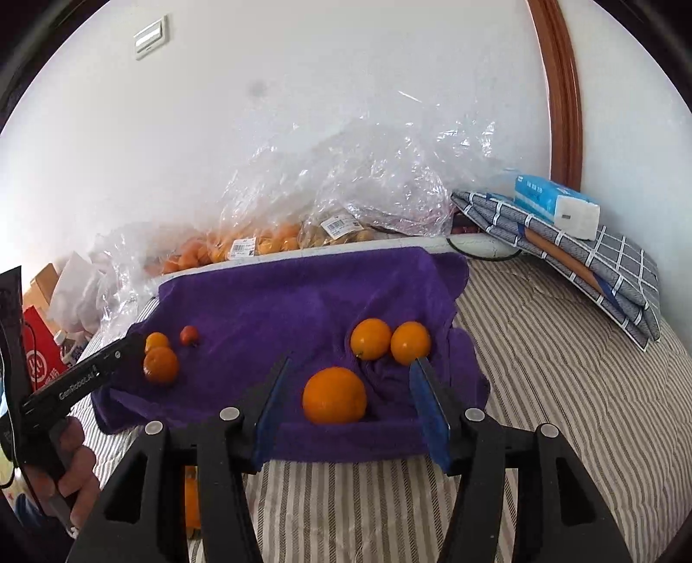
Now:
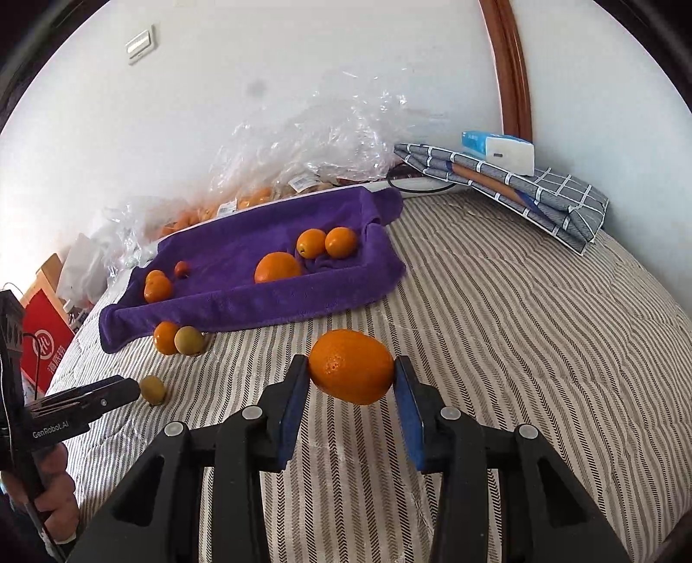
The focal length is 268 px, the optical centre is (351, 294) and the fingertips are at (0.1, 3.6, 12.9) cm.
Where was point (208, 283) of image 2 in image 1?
[222, 363]
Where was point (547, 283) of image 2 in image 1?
[619, 397]
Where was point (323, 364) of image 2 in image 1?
out of view
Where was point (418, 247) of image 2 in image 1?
[494, 345]
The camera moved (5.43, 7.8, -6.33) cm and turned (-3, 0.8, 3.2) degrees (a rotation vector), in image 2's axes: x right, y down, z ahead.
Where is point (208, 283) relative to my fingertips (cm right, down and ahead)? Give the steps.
Match in image 1: (222, 363)
Lens distortion: too large to triangulate
Depth by eye: about 29.1 cm
Right of the camera: about -17.3 cm
Down from the camera: about -1.3 cm
From the fingertips = (right, down, depth) - fingertips = (-17.3, -1.3, 29.1) - (0.1, 3.6, 12.9) = (-17.4, -4.9, 16.2) cm
Is that point where the fingertips would close? no
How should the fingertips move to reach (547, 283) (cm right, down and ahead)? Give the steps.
Match in image 1: (619, 397)
Lens distortion: too large to triangulate
Depth by eye: about 19.6 cm
Right of the camera: about 17.9 cm
Down from the camera: about -1.0 cm
From the fingertips = (right, down, depth) - fingertips = (17.9, -1.0, 19.6) - (0.1, 3.6, 12.9) = (17.8, -4.6, 6.7) cm
Is that point where the fingertips would close? no
